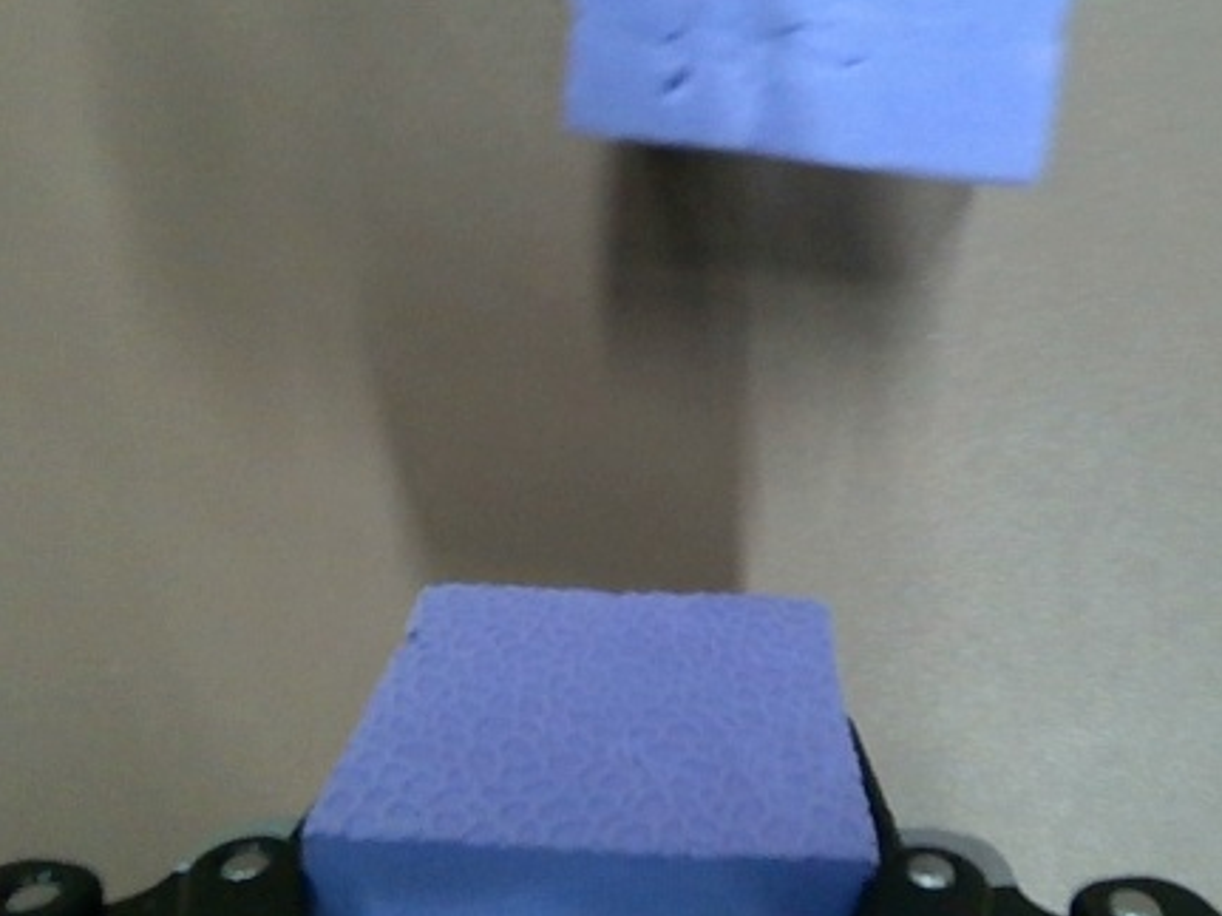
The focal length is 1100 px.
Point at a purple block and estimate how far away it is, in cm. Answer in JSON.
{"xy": [593, 818], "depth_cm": 11.6}
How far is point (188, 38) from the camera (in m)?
0.206
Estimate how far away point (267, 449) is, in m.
0.221
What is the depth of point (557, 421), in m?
0.213
